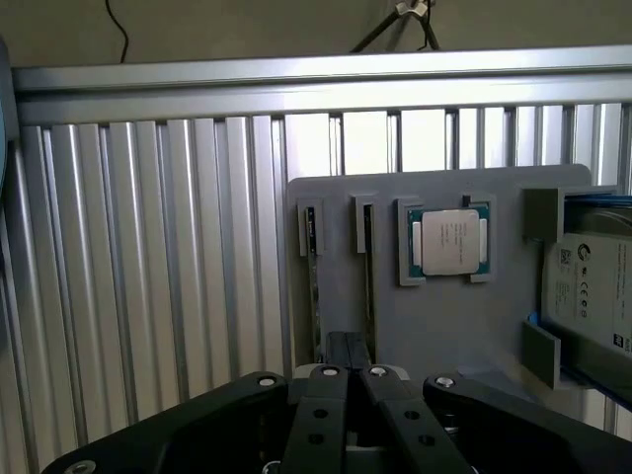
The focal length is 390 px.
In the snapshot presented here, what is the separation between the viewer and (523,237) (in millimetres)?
266

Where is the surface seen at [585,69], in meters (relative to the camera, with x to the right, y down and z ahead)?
(0.184, -0.118, 0.262)

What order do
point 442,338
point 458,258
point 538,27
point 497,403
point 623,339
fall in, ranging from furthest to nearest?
point 538,27, point 442,338, point 458,258, point 623,339, point 497,403

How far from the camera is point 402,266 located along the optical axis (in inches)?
10.12

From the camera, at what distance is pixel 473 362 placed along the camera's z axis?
0.908 ft

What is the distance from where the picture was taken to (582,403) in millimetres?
286

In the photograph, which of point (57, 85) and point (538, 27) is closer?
point (57, 85)

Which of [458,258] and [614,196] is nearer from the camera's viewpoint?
[614,196]

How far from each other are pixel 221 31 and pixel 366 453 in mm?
1188

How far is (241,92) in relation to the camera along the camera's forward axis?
0.867 feet

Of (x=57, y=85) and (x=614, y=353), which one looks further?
(x=57, y=85)

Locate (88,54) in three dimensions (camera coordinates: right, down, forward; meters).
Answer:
(-0.636, -0.524, 1.076)

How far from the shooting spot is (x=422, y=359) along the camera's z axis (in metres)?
0.276

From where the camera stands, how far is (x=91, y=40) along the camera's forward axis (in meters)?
1.074

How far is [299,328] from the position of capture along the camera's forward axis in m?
0.280

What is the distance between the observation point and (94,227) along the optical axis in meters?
0.275

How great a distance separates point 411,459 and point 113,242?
0.874 ft

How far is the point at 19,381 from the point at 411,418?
1.067 ft

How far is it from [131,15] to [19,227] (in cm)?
104.2

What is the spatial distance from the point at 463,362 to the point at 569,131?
17.9 centimetres

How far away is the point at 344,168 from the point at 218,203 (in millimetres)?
91

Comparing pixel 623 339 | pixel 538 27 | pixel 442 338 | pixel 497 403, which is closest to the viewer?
pixel 497 403

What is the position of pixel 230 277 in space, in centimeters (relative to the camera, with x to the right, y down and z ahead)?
(-6.1, 2.6, 27.9)
